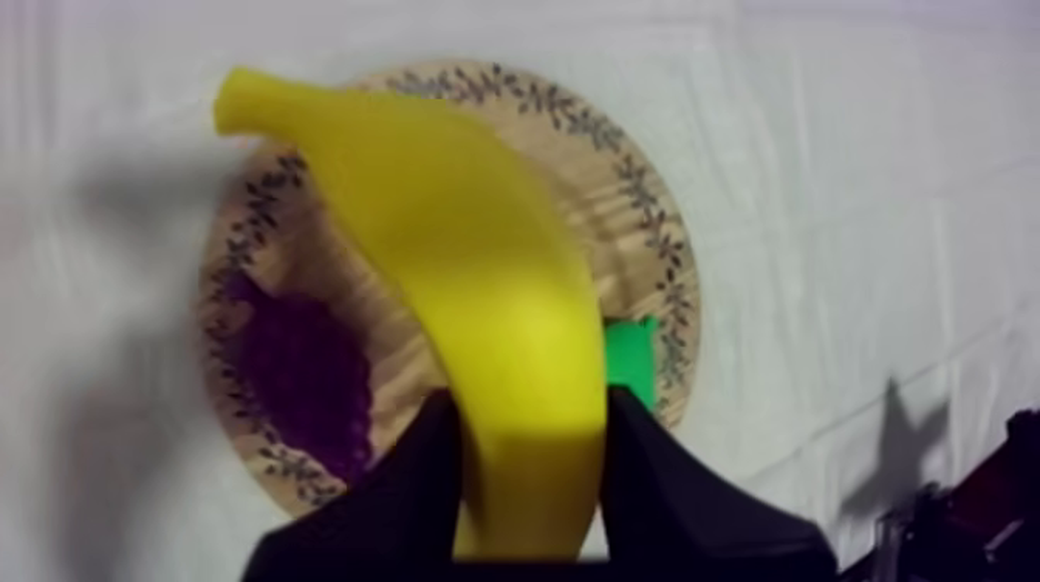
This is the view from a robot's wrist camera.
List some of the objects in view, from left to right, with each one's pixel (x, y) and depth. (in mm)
1. round wooden plate: [271, 226]; 331 mm
2. green object: [629, 345]; 354 mm

